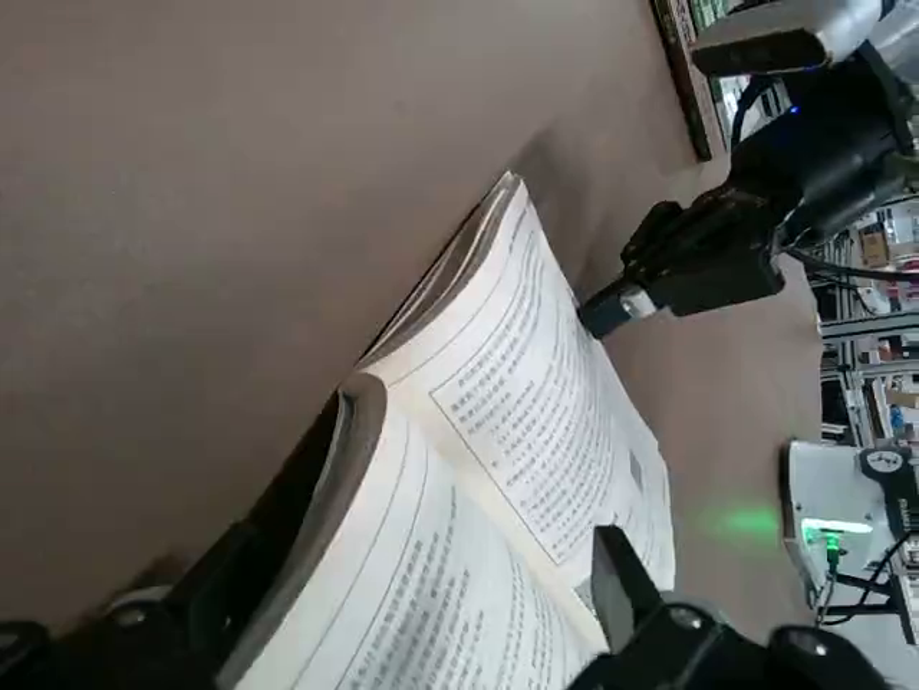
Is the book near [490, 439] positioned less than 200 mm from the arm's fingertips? yes
